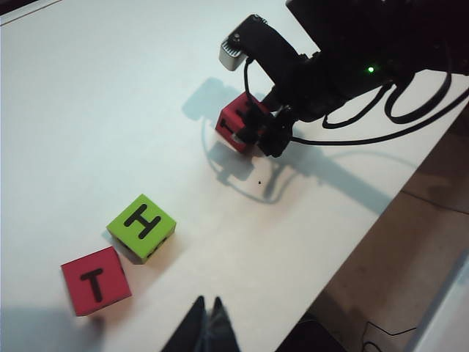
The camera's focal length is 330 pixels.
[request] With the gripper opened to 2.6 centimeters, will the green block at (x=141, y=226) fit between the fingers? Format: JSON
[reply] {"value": false}
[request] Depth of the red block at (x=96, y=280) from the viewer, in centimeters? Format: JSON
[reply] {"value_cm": 32.5}
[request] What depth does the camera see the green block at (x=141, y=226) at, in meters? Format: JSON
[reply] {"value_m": 0.354}
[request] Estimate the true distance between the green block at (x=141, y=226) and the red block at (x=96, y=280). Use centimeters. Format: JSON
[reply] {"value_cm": 6.5}
